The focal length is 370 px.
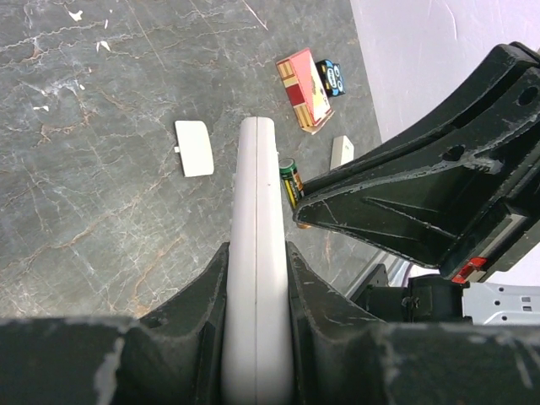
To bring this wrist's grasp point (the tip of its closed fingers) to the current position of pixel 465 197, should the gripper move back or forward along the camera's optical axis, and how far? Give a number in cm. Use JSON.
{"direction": "forward", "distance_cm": 2.3}

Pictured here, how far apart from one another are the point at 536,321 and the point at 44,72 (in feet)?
1.755

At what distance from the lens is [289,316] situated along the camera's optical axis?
0.089 m

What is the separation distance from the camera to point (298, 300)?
90 mm

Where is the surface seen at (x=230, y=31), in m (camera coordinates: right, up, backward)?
(-0.043, 0.185, -0.393)

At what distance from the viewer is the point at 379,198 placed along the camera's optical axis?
179 mm

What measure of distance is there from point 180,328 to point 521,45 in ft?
0.619

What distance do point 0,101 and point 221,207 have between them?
188mm

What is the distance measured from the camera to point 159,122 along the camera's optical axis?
0.299 m

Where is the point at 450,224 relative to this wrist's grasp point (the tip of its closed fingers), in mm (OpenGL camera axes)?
(94, 8, -31)

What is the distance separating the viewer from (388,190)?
0.572 feet

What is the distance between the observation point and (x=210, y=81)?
35.6 cm

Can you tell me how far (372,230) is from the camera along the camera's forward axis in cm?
19.2

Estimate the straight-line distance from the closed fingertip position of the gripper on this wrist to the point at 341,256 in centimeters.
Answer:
40.4

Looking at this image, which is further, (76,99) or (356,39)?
(356,39)

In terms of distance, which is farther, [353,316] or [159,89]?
[159,89]

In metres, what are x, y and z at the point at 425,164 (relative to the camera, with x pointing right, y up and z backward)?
(0.069, 0.017, -0.162)

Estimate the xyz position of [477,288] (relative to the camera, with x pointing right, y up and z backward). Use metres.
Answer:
(0.263, -0.109, -0.463)

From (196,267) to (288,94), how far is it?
0.878 feet

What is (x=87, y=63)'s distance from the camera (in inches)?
10.01

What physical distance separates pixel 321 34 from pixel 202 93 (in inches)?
12.91

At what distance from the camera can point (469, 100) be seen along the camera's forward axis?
0.166 meters

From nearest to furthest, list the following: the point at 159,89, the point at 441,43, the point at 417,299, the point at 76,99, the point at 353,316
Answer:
the point at 353,316, the point at 76,99, the point at 159,89, the point at 417,299, the point at 441,43

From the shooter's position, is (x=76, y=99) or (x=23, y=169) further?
(x=76, y=99)

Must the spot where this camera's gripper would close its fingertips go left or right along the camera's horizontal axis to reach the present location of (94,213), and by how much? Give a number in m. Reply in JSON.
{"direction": "left", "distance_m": 0.115}

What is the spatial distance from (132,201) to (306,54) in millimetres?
327

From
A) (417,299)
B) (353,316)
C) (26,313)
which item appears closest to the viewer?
(353,316)
